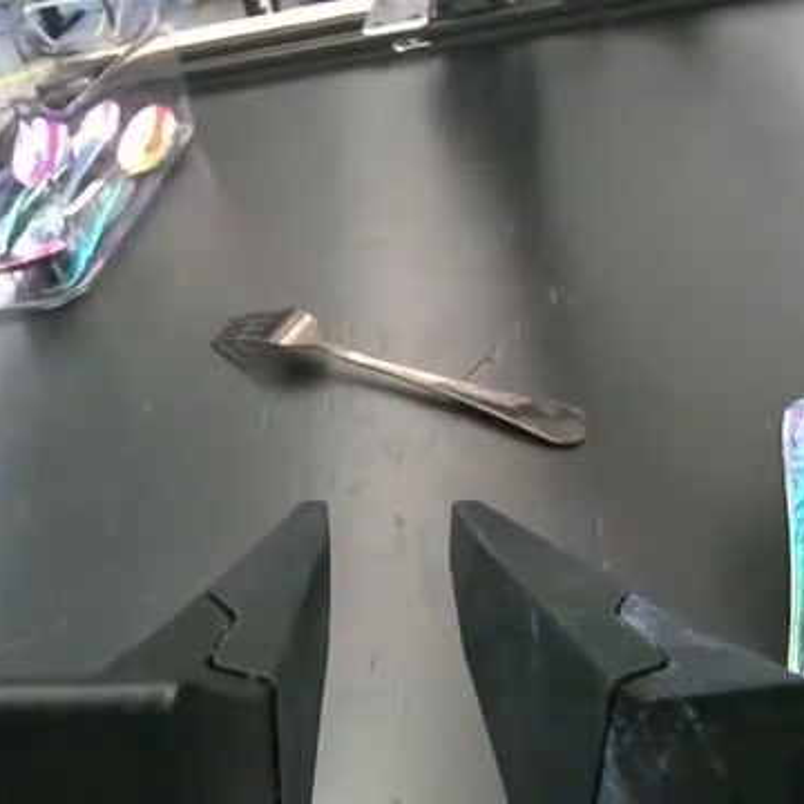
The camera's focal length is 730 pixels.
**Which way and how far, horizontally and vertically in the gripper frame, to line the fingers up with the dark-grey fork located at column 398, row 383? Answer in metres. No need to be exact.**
0.02 m to the right, 0.04 m down

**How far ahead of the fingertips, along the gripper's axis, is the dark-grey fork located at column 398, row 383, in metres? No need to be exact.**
approx. 0.18 m

